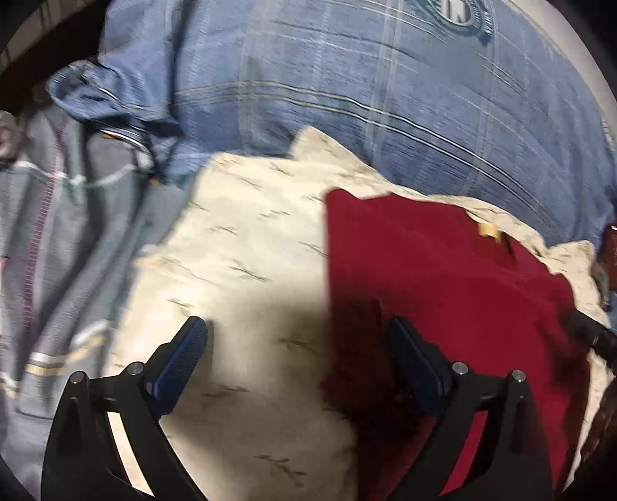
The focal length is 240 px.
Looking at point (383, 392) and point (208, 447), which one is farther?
point (383, 392)

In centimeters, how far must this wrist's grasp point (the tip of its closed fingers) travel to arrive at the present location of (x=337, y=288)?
2.9

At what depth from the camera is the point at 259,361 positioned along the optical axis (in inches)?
4.63

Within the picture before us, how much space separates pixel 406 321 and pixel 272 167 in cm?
20.6

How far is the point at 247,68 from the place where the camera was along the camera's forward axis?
0.202 m

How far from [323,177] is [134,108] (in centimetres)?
24.6

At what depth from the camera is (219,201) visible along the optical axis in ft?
0.683

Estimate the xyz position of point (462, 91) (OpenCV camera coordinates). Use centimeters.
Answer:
(20.7, -20.2, 19.1)

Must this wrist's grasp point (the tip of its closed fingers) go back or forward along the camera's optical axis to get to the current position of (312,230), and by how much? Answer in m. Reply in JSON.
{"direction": "forward", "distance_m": 0.066}

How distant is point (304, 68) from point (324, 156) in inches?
4.23

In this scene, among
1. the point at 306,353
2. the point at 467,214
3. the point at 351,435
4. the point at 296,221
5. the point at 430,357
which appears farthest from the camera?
the point at 467,214

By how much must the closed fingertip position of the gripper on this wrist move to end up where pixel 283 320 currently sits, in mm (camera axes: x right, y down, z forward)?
(-8, 4, 1)

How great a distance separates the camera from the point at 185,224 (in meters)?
0.187

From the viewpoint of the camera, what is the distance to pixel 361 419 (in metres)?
0.100

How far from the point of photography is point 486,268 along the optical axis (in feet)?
0.545

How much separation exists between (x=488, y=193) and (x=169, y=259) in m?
0.379

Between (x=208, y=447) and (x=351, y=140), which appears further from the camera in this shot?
(x=351, y=140)

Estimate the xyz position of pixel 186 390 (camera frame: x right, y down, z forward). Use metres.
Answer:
(-0.059, 0.074, 0.100)

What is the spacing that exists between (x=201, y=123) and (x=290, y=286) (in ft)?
0.766

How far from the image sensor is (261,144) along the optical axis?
25.5 cm

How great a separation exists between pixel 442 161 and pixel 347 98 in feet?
0.452

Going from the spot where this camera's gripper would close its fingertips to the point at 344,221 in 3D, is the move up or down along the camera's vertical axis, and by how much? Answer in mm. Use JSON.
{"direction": "up", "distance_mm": 55}

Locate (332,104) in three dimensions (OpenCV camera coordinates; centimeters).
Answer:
(3.8, -16.0, 22.0)

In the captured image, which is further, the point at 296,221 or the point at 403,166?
the point at 403,166

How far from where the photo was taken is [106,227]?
18.0 cm

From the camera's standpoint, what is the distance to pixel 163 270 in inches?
5.67

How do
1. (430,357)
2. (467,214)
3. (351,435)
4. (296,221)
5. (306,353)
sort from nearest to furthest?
1. (430,357)
2. (351,435)
3. (306,353)
4. (296,221)
5. (467,214)
